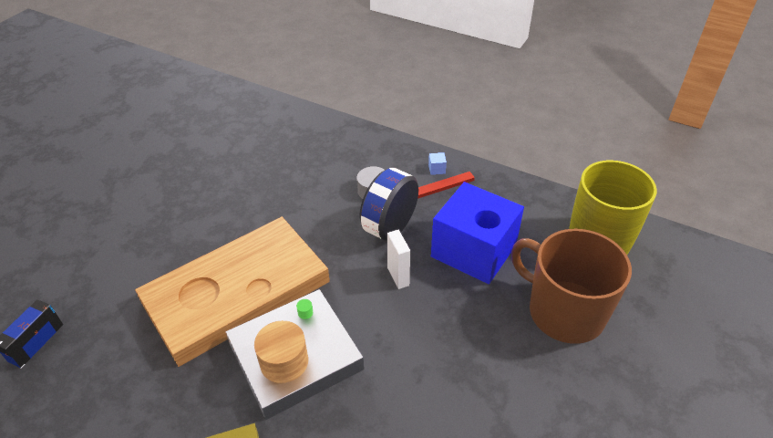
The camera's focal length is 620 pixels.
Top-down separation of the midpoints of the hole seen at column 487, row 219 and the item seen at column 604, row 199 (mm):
151
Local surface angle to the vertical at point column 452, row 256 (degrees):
0
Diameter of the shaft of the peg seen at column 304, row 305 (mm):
17
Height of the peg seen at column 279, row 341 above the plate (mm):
36
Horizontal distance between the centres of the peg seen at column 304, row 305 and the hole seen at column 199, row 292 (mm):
124
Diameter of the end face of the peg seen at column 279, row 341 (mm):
49
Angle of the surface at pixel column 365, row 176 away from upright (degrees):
90
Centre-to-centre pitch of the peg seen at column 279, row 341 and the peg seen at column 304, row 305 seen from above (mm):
62
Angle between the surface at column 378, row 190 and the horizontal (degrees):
28
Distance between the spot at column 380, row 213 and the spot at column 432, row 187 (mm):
138
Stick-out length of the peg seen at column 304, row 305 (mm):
14
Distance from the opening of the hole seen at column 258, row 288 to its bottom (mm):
3
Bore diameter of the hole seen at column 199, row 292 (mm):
45
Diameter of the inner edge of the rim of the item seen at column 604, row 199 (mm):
76
